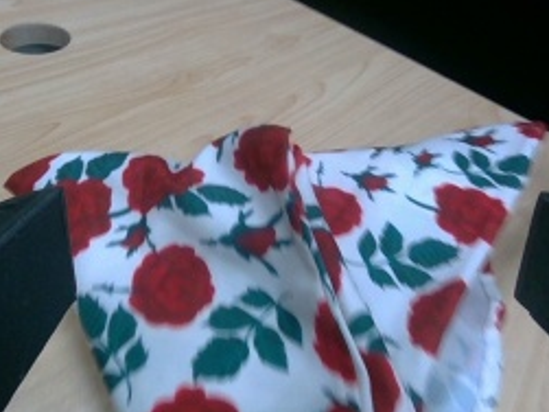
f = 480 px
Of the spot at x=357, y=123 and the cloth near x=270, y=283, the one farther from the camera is the spot at x=357, y=123.
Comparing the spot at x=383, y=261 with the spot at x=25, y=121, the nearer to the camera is the spot at x=383, y=261.
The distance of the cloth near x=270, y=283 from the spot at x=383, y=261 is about 5.4 cm.
